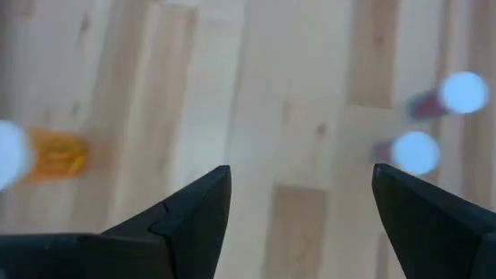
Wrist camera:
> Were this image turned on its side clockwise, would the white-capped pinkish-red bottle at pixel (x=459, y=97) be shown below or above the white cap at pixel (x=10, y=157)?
Below.
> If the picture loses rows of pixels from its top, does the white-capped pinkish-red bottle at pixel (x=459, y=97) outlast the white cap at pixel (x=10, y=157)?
No.
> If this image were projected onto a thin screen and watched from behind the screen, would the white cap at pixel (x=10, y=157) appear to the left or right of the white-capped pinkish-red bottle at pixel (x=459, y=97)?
Right.
